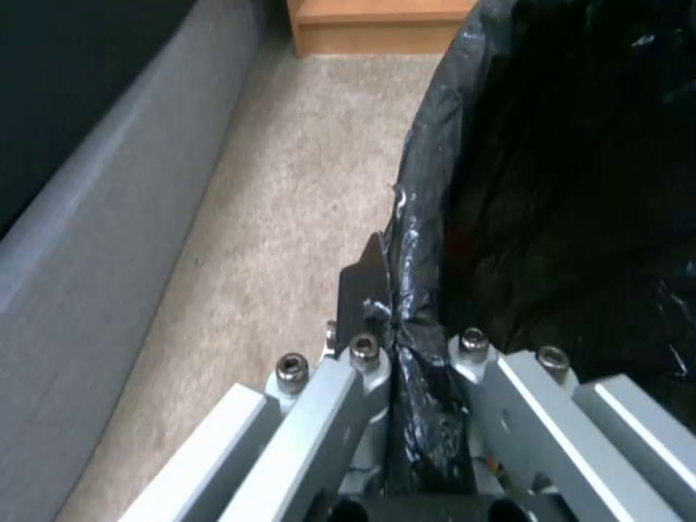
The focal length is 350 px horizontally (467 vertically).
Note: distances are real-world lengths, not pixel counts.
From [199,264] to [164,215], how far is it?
2.70 inches

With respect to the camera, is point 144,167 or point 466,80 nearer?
point 466,80

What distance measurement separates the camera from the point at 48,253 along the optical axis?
1.063 ft

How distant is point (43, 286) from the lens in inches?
12.66

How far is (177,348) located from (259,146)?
0.989 ft

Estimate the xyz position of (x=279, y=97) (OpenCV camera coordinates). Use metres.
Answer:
(-0.133, -0.243, 0.687)

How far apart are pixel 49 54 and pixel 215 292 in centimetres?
25.5

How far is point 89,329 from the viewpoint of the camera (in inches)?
14.66

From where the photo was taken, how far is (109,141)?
0.385 meters

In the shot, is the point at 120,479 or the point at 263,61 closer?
the point at 120,479

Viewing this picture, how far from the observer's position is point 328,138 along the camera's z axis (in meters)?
0.601

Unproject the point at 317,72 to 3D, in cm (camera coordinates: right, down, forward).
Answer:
(-5.9, -28.9, 70.9)

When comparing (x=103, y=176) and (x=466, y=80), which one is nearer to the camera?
(x=466, y=80)

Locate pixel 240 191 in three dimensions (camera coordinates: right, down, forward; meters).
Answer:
(-0.173, -0.087, 0.569)

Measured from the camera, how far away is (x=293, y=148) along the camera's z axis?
602 mm

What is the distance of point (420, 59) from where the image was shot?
675mm

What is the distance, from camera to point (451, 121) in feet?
0.420

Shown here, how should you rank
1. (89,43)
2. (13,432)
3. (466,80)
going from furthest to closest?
1. (89,43)
2. (13,432)
3. (466,80)

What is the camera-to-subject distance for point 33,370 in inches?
12.62

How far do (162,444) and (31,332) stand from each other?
0.498 ft

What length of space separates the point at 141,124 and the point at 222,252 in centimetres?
16.1

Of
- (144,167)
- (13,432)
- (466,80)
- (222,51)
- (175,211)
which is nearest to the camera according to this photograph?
(466,80)

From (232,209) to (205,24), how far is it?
224mm
